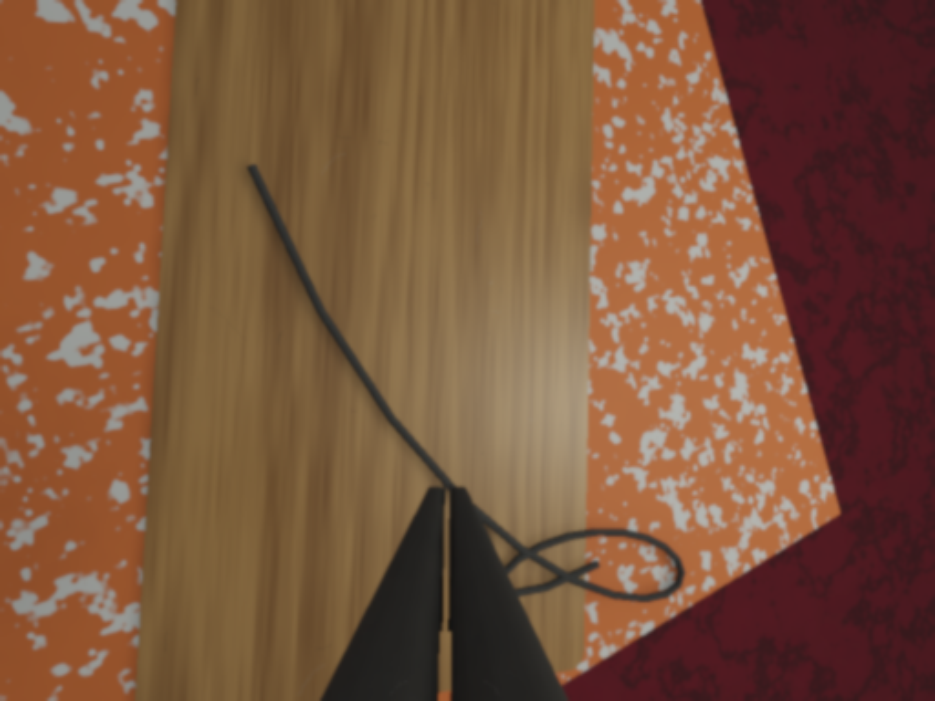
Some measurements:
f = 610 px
How much should the claw move across and up or down to aim at the spot at (636, 10)? Use a full sentence. Aligning the claw with the spot at (636, 10) in the gripper frame takes 109 mm to the right and 140 mm up.
Along the gripper's forward direction, how far do the fingertips have left to the spot at (497, 486)? Use a full sentence. Along where the gripper points, the separation between its tips and the spot at (497, 486) is 126 mm.
Is the arm lined up on the spot at (433, 462), give or take 30 mm? Yes or no? No.
Which way is the spot at (497, 486), left or right of the gripper jaws? Use a full sentence. From the hand's current position, the spot at (497, 486) is to the right.
